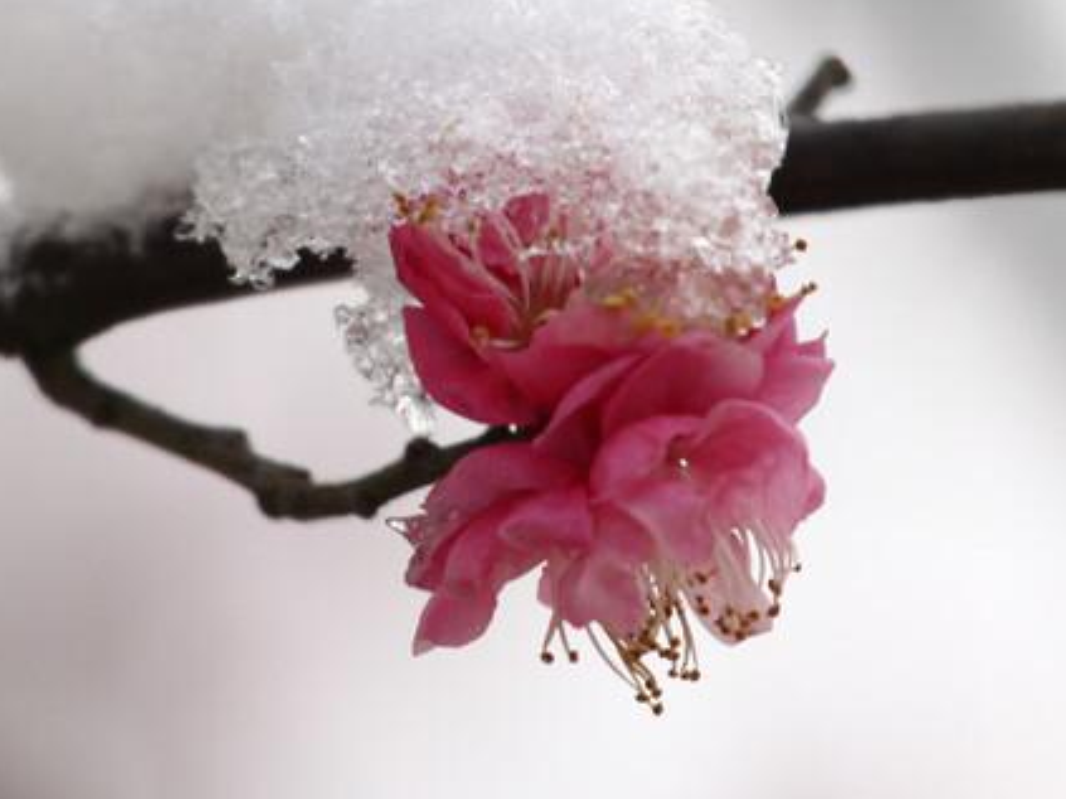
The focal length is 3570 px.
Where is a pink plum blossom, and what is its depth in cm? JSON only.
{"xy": [601, 444], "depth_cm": 19.3}
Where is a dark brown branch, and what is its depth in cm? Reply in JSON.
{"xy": [238, 447], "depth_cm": 21.1}
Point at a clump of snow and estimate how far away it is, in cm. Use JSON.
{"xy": [84, 13], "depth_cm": 21.8}
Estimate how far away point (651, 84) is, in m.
0.20
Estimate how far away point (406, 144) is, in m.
0.20
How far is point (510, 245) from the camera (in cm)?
19.4
